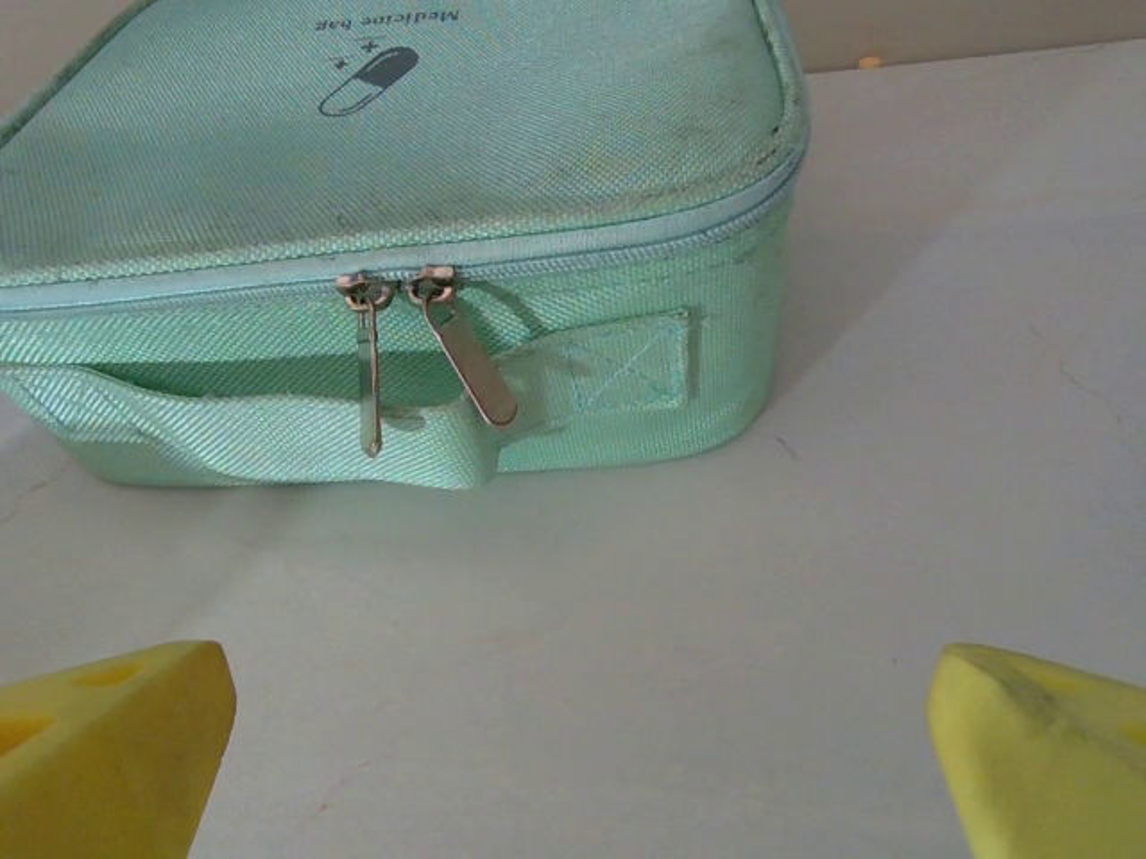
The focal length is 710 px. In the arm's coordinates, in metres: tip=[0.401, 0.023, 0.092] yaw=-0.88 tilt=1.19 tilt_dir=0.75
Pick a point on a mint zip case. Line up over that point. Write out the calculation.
Mint zip case: at (414, 269)
Going straight down, the gripper lands at: (629, 820)
Gap right in the image ≈ -0.037 m
Gap up in the image ≈ 0.093 m
Image right, in the arm's axes = (cos(yaw), sin(yaw)) = (cos(-0.88), sin(-0.88)) = (0.637, -0.771)
Image up, in the arm's axes = (-sin(yaw), cos(yaw)) = (0.771, 0.637)
Move = gap right × image right + gap up × image up = -0.037 × (0.637, -0.771) + 0.093 × (0.771, 0.637) = (0.048, 0.088) m
Goal = tip + move = (0.401, 0.023) + (0.048, 0.088) = (0.449, 0.111) m
Distance to move = √(0.048² + 0.088²) = 0.100 m
Already lined up (within 0.02 m)? 0.100 ≥ 0.02, so no
